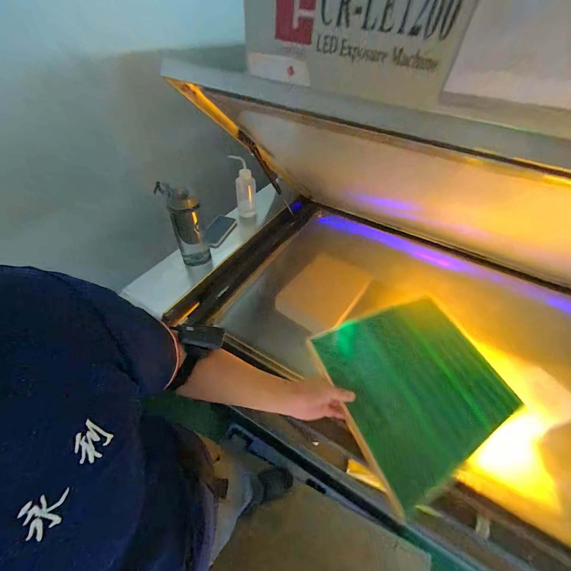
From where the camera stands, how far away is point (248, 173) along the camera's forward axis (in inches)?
36.72

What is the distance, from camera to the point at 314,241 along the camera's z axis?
3.975 ft

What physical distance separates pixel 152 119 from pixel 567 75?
1090 mm

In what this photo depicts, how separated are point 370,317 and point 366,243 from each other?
1.951 feet

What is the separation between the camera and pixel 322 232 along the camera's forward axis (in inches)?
46.89

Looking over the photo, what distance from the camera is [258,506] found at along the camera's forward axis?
43.30 inches

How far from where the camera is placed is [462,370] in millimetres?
572

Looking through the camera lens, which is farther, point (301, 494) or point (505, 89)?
point (301, 494)

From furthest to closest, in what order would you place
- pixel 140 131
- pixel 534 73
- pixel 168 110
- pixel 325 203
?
pixel 325 203 → pixel 140 131 → pixel 168 110 → pixel 534 73

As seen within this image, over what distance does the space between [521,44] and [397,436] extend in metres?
0.858

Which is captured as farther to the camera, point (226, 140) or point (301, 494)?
point (301, 494)

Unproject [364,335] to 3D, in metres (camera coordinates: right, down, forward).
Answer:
(0.208, 0.132, 0.680)

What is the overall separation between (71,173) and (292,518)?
58.72 inches

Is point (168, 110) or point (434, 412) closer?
point (434, 412)

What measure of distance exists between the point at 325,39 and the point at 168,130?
22.30 inches

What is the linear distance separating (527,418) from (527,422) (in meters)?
0.016

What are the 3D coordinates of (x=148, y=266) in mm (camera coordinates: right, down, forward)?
(-446, -63, 843)

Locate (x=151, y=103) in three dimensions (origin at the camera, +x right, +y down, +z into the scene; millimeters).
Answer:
(-421, -575, 817)

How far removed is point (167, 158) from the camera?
1.032m

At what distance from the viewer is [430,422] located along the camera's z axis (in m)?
0.548

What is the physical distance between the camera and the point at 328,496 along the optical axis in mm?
1183

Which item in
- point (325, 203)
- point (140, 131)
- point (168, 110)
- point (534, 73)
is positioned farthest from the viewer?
point (325, 203)

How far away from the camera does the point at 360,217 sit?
44.71 inches
